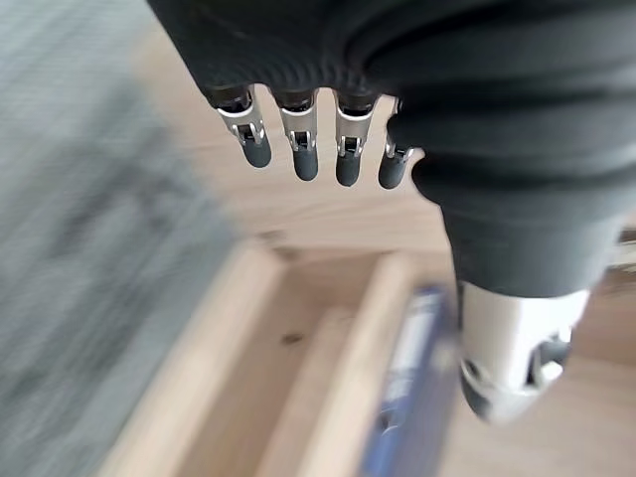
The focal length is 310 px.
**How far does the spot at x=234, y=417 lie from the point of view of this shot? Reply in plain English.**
65.7 centimeters from the camera.

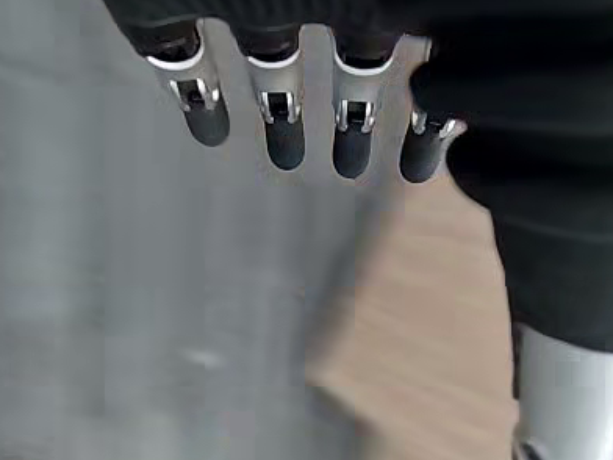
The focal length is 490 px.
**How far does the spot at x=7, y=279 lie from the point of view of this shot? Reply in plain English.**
55.6 centimeters from the camera.

